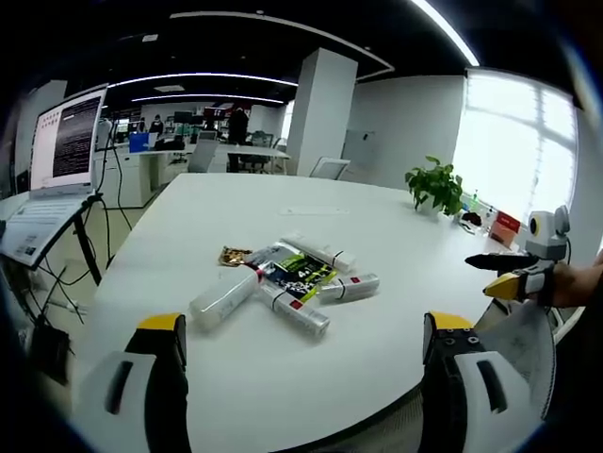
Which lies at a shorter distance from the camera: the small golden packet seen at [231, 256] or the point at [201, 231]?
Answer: small golden packet seen at [231, 256]
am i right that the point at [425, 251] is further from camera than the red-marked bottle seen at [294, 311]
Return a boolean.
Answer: True
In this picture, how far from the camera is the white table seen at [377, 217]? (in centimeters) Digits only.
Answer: 78.8
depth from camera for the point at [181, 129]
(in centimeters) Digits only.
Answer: 420.5
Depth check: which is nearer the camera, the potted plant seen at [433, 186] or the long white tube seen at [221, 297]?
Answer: long white tube
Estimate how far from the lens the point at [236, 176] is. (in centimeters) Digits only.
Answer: 103.4
